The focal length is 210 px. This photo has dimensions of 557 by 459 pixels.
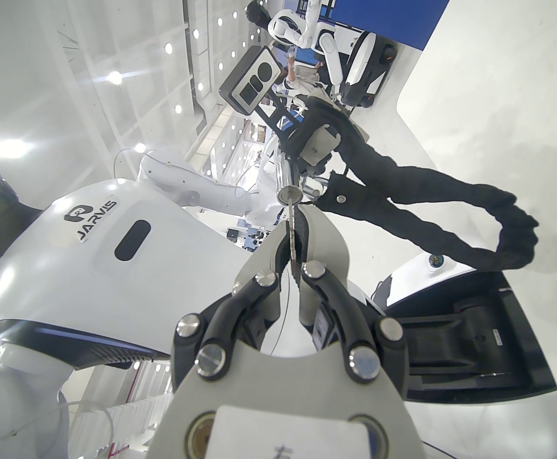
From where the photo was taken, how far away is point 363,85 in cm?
179.9

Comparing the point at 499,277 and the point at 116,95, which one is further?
the point at 116,95

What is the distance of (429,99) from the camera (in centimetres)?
43.3

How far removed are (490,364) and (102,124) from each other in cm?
451.2

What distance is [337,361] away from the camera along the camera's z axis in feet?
0.191

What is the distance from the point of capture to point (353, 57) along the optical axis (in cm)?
182.6

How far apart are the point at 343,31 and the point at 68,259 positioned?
9.028 ft

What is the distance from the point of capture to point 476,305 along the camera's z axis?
0.577 m

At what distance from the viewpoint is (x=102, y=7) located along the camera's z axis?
239.4cm

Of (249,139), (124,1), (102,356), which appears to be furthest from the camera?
(249,139)

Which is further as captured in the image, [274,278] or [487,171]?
[487,171]

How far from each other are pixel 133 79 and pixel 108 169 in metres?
1.544

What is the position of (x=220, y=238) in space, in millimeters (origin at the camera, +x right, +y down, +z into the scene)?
(-127, 41, 426)

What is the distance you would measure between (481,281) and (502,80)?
50.8 centimetres

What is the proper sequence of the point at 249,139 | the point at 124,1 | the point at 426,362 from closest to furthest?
the point at 426,362
the point at 124,1
the point at 249,139

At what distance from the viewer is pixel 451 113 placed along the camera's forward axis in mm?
370

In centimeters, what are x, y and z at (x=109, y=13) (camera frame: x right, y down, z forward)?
(-243.6, -284.8, 252.4)

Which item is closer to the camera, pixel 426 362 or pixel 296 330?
pixel 296 330

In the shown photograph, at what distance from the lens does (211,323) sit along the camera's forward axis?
69 millimetres

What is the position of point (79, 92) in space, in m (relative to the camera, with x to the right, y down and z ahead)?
(-2.766, -1.696, 2.541)

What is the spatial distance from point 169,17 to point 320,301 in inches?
211.82

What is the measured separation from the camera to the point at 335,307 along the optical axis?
7.3 centimetres

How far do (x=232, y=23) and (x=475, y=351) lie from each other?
7.031 metres
